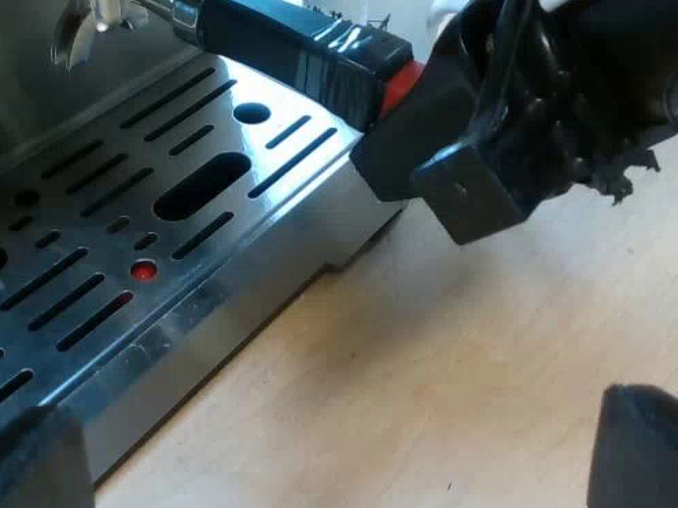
> distance from camera to the spot at (492, 331) in centimeters?
Roughly 40 centimeters.
> depth of the spot at (55, 221)
(Unit: centimeters)
Roughly 35 centimeters.
> Of the spot at (144, 19) and the spot at (328, 2), which lies nearer to the camera?
The spot at (144, 19).
> What is the Euclidean distance between the spot at (144, 19) and the spot at (55, 221) in centimeters?
Roughly 10 centimeters.
> Looking at this photo, what's the depth of the spot at (485, 376) in centimeters?
Roughly 38 centimeters.
